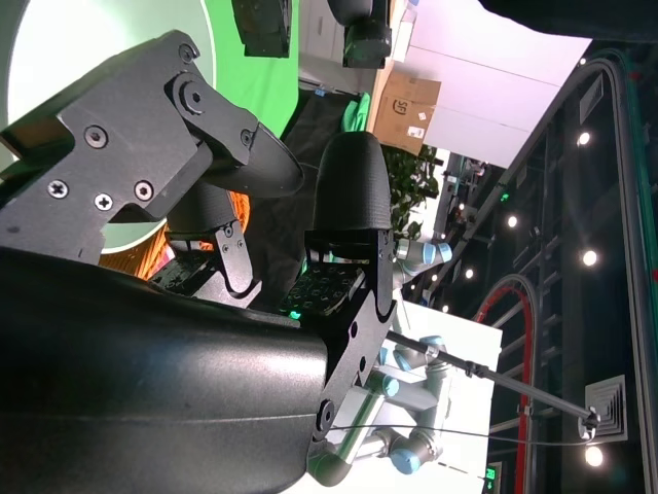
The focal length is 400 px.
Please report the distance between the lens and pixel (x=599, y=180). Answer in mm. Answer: Approximately 3980 millimetres
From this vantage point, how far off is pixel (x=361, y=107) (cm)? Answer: Approximately 141.0 centimetres
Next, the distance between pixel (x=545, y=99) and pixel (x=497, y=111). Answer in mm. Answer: Approximately 290 millimetres
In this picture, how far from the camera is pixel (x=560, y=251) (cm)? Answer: Approximately 443.2 centimetres
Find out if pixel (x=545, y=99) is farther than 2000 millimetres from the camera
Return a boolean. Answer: True
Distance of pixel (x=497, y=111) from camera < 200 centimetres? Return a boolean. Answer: False
